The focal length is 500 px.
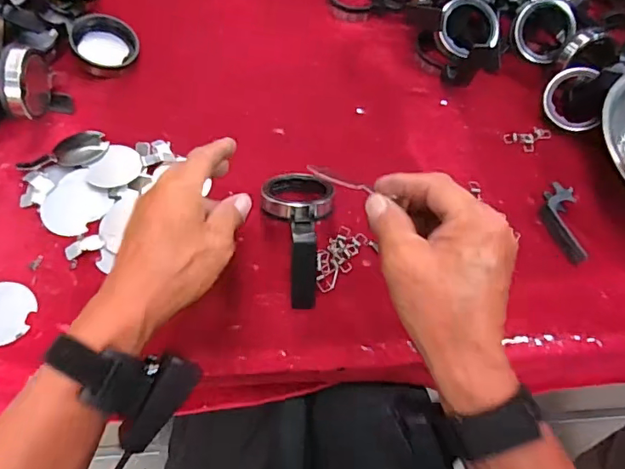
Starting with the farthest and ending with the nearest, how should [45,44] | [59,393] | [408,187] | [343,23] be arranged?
[343,23] > [45,44] > [408,187] > [59,393]

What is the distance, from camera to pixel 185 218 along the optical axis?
1.123ft

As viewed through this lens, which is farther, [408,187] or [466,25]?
[466,25]

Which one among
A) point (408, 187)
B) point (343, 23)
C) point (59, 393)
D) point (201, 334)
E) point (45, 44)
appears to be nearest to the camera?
point (59, 393)

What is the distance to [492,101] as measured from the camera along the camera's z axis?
0.574 meters

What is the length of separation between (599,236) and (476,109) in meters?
0.187

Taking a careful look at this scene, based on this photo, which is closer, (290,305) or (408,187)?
(408,187)

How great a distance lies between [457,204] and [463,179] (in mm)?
231

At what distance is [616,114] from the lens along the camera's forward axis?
1.734 ft

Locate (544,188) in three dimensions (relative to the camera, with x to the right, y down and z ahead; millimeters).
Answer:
(240, -48, 525)

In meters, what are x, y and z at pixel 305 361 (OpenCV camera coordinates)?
(-0.006, 0.106, 0.419)

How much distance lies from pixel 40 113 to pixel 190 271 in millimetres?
290

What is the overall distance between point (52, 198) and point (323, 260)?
25.8 centimetres

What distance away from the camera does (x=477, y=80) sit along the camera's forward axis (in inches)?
22.78

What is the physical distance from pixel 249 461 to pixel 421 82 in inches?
17.37

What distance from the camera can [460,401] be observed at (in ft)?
0.929

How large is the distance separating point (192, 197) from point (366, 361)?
0.660 ft

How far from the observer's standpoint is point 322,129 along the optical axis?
1.785 ft

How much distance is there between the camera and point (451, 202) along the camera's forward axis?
31.4cm

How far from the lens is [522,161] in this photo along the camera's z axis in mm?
546

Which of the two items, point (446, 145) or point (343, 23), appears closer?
point (446, 145)

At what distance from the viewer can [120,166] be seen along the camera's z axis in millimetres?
477

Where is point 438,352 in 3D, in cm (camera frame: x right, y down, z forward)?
(7.1, 6.7, 28.6)
